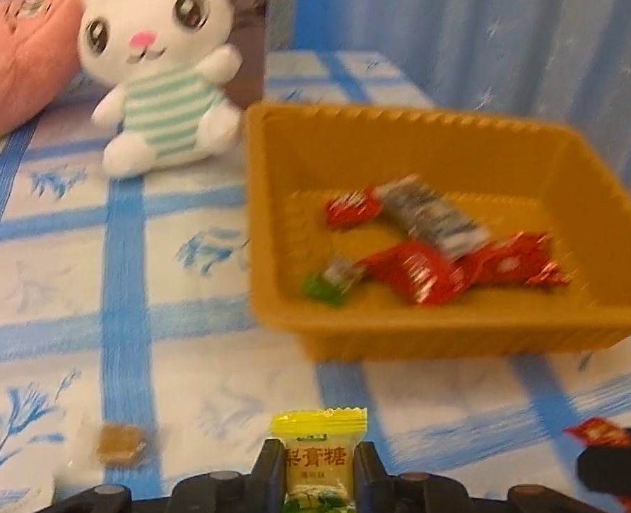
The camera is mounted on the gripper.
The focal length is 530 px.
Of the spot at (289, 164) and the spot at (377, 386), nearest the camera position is the spot at (377, 386).
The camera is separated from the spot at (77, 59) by 44.1 centimeters.
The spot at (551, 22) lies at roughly 61.8 centimeters from the camera.
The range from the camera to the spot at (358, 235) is 37.6 centimeters.
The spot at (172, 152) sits 40.2 centimeters from the camera.
